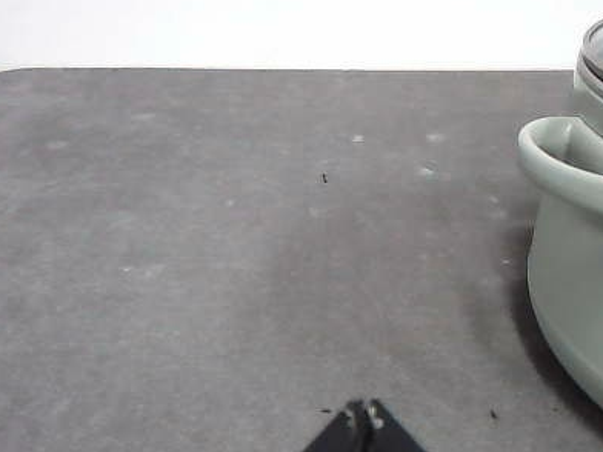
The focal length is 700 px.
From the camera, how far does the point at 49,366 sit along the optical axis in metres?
0.334

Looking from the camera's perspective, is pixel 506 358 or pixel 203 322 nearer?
pixel 506 358

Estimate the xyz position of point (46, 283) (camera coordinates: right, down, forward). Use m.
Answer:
(-0.140, 0.033, 0.401)

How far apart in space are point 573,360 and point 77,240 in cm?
30.2

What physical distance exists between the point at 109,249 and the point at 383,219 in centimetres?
17.2

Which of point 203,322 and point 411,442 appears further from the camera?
point 203,322

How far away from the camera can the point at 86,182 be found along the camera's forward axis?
1.712 ft

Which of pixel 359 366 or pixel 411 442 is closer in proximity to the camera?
pixel 411 442

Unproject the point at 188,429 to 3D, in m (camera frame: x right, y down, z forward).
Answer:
(-0.048, 0.086, 0.294)

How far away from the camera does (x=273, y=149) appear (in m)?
0.573

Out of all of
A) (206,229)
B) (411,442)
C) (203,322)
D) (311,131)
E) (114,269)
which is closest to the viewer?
(411,442)

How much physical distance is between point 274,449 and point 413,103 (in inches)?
17.70

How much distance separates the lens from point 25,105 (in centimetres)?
68.5

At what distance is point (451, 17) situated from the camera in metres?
0.752

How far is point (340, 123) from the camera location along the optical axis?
621 millimetres

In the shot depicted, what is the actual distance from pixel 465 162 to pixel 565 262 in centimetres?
27.3

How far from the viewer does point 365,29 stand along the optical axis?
2.499ft

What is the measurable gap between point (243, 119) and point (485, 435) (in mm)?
420

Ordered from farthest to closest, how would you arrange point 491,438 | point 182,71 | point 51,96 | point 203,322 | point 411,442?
1. point 182,71
2. point 51,96
3. point 203,322
4. point 491,438
5. point 411,442

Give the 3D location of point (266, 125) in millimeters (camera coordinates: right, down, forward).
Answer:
(-29, -87, 621)

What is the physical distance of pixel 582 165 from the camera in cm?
25.5

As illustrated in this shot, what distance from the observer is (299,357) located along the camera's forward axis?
334mm

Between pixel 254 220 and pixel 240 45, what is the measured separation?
367 mm
